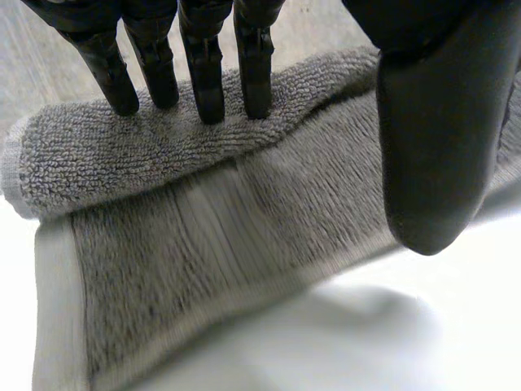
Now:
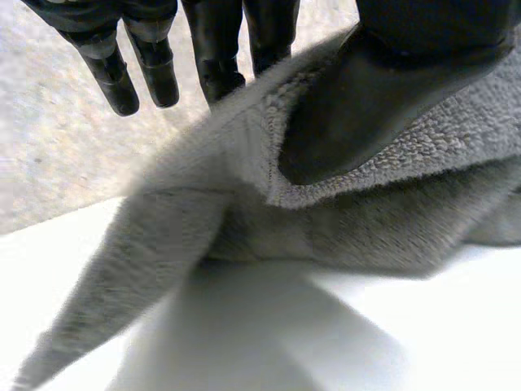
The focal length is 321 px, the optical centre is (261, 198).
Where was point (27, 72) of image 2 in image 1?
out of view
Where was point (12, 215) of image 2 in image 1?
out of view
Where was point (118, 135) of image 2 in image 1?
[3, 123]
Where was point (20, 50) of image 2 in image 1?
out of view
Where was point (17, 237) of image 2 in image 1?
out of view
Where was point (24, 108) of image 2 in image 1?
out of view
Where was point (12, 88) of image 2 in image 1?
out of view
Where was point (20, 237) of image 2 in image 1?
out of view
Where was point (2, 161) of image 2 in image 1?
out of view
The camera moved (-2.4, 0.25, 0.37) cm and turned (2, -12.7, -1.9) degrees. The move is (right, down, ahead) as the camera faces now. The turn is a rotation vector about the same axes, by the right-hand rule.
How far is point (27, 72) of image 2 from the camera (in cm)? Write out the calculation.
In image 1: out of view, so can't triangulate
Depth ≈ 49.8 cm
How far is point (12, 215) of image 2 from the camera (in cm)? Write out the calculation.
In image 1: out of view, so can't triangulate
Depth ≈ 51.9 cm
